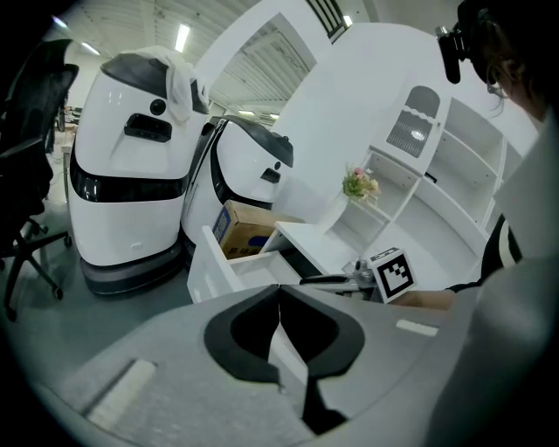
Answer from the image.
### Which sits closer to the camera, the point at (x=357, y=171) or the point at (x=212, y=110), in this frame? Return JSON.
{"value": "point at (x=357, y=171)"}

### Would you say the point at (x=362, y=225) or the point at (x=217, y=271) is farther from the camera? Return JSON.
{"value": "point at (x=362, y=225)"}

### Need the farther of the point at (x=275, y=260) and the point at (x=366, y=130) from the camera. Return JSON.
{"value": "point at (x=366, y=130)"}

### Could you estimate how far the point at (x=273, y=117) is from the camera (millimetres)? Return JSON.
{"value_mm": 3941}

### Measure the point at (x=366, y=130) to the point at (x=275, y=260), straight line. I need it in millimetres. Return JSON.
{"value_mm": 1109}

### The point at (x=212, y=110) from the point at (x=273, y=117), distance (millimetres)? Return JSON.
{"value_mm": 3188}

### Find the real distance, not the image one, between the point at (x=357, y=171) and the point at (x=217, y=271). I need it in millimetres. Return JSON.
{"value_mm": 621}

